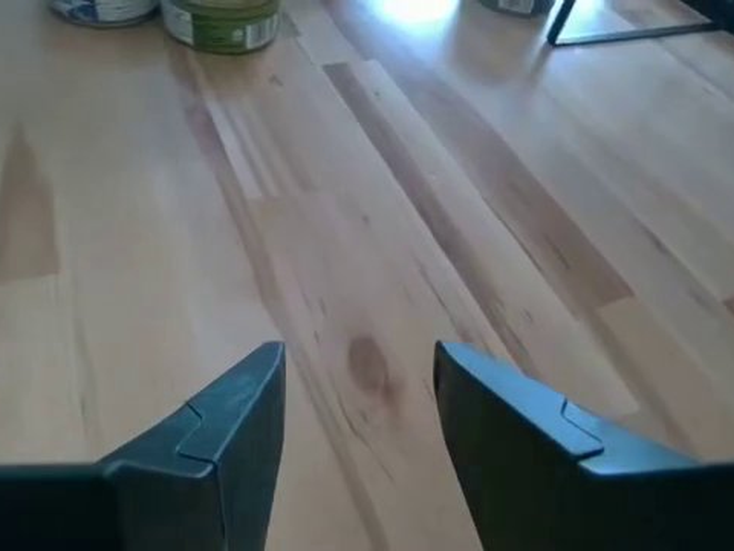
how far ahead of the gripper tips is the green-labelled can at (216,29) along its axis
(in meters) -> 0.266 m.
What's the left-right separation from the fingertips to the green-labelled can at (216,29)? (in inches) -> Left 3.2 in.
